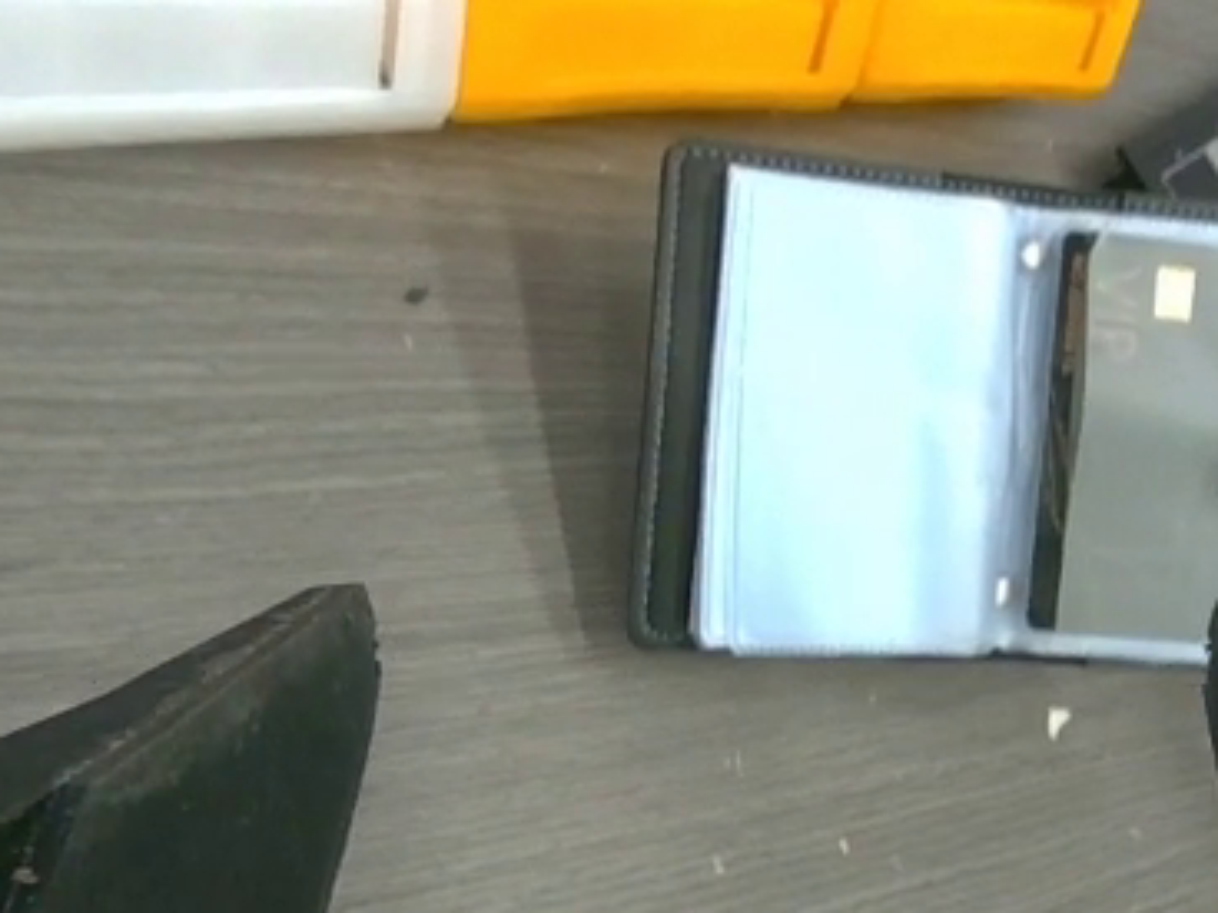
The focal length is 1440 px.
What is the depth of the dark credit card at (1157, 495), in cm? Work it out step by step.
Real span ~ 8.2 cm
Endpoints: (1144, 634), (1182, 247)
Span in the image = sqrt((1182 - 1144)**2 + (634 - 247)**2) = 389 px
Distance = focal length * real span / span in the image = 1440 * 8.2 / 389 = 30.4 cm
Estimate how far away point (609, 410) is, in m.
0.33
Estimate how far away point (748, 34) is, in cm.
34.2
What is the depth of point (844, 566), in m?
0.30
